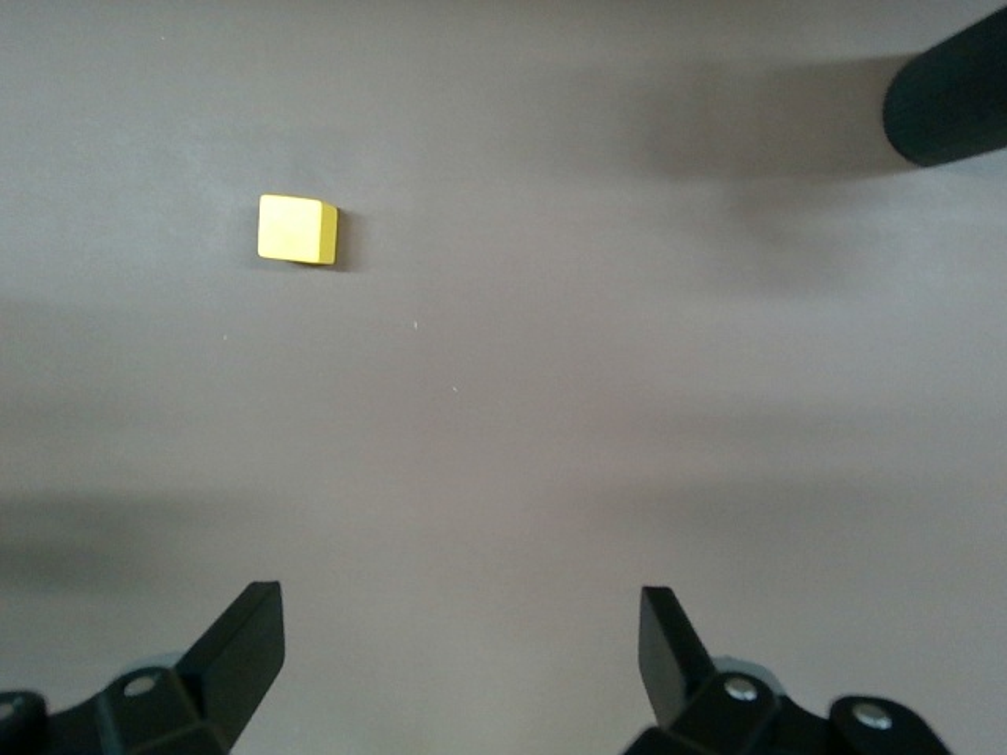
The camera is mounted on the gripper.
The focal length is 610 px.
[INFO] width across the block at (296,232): 2.5 inches.
